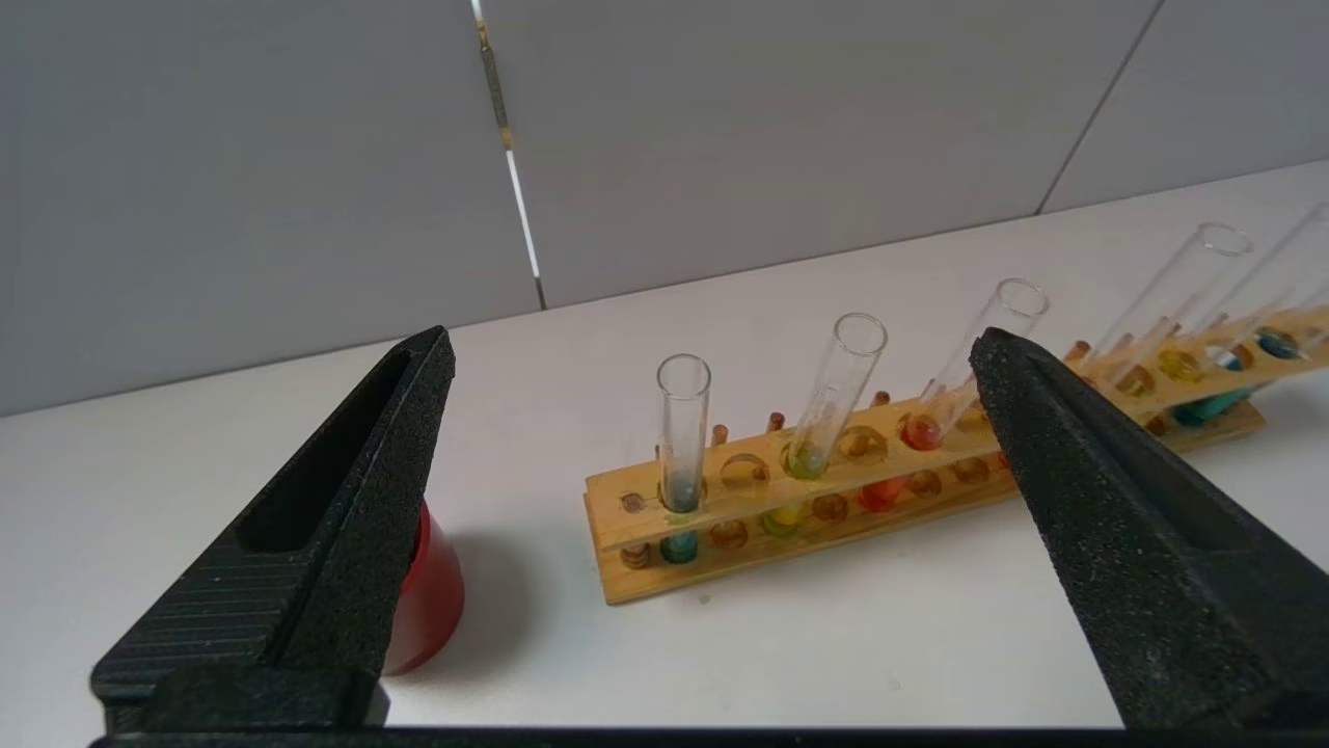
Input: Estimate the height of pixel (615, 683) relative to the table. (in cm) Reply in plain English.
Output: Relative to the table, the height of pixel (615, 683) is 0.0 centimetres.
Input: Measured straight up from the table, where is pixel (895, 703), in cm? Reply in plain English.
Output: Pixel (895, 703) is 0.0 centimetres above the table.
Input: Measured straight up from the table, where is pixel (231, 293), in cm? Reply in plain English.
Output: Relative to the table, the height of pixel (231, 293) is 7.7 centimetres.
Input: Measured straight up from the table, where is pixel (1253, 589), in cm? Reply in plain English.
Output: Pixel (1253, 589) is 29.7 centimetres above the table.
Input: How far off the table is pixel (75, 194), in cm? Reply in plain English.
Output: Relative to the table, the height of pixel (75, 194) is 16.2 centimetres.
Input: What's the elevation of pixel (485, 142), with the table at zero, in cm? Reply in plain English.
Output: Relative to the table, the height of pixel (485, 142) is 15.2 centimetres.
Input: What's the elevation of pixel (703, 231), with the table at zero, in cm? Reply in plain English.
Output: Relative to the table, the height of pixel (703, 231) is 5.3 centimetres.
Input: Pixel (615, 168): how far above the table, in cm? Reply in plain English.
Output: Relative to the table, the height of pixel (615, 168) is 11.9 centimetres.
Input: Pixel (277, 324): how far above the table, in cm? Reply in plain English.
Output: Relative to the table, the height of pixel (277, 324) is 4.2 centimetres.
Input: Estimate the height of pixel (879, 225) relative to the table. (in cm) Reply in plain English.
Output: Measured up from the table, pixel (879, 225) is at 2.3 centimetres.
